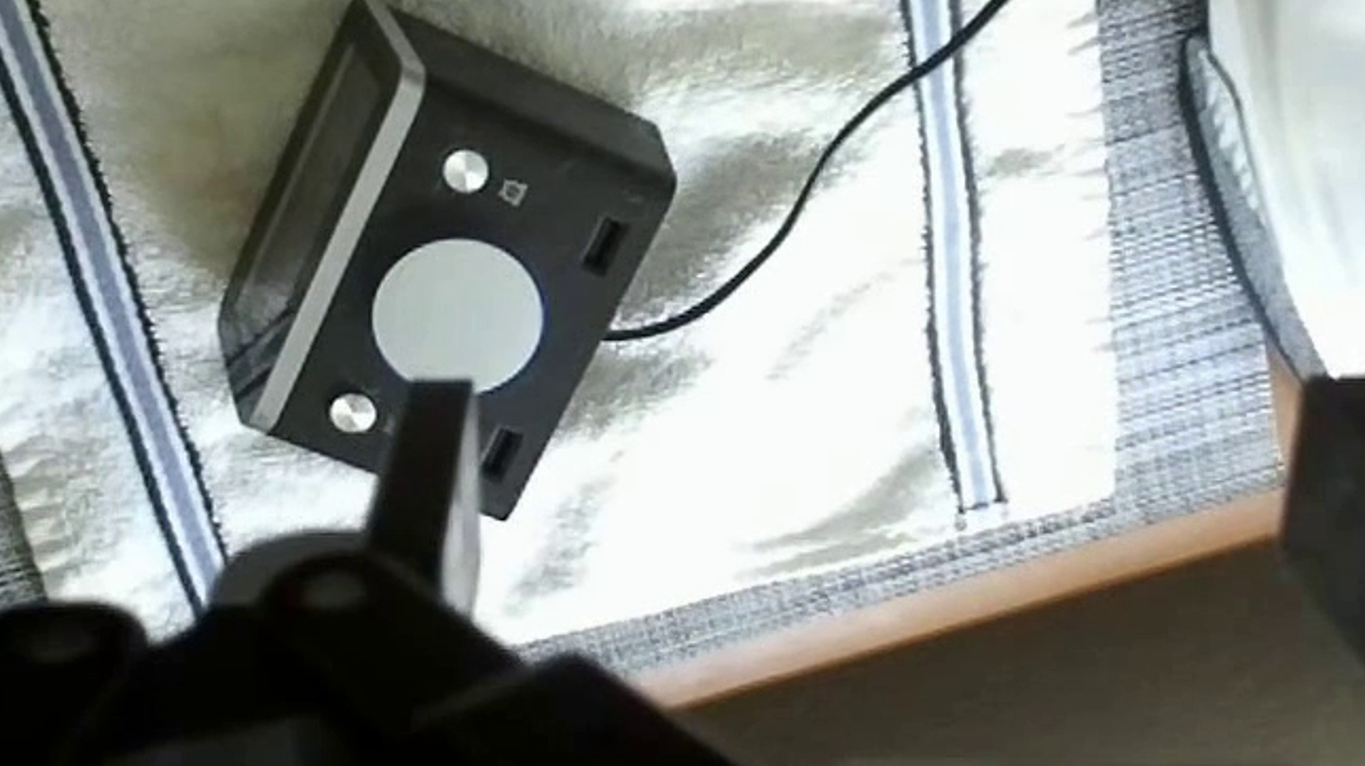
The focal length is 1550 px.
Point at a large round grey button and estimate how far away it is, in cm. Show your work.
Location: (453, 299)
Edges: (376, 300), (541, 324)
Size in the image = √((541 − 376)² + (324 − 300)²) = 167 px
True size ≈ 3.8 cm
Distance = focal length × true size / size in the image = 1550 × 3.8 / 167 = 35.3 cm
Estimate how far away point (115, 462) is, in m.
0.429
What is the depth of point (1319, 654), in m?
0.490
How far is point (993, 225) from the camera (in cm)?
43.8
